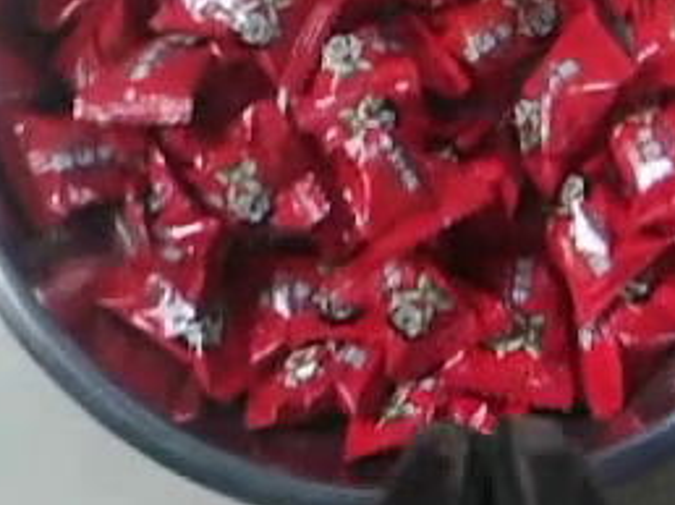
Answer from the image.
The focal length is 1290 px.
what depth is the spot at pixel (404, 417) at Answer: 0.297 meters, roughly.
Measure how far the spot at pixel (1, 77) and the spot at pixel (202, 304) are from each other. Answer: Approximately 0.077 meters.
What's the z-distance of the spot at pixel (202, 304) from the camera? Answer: Roughly 0.310 meters.
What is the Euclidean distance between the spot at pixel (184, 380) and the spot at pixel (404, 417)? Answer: 0.054 meters or so.
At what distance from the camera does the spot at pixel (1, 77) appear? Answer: Approximately 0.328 meters.
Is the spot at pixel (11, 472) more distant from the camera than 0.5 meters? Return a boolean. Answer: False
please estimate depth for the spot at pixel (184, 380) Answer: Maybe 0.312 meters.
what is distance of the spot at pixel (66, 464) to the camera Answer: 0.347 meters.
